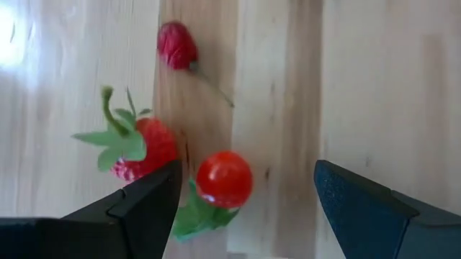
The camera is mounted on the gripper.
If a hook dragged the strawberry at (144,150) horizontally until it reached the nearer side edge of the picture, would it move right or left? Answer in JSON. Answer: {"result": "left"}
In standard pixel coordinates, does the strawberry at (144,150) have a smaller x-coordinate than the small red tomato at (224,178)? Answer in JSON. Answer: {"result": "yes"}
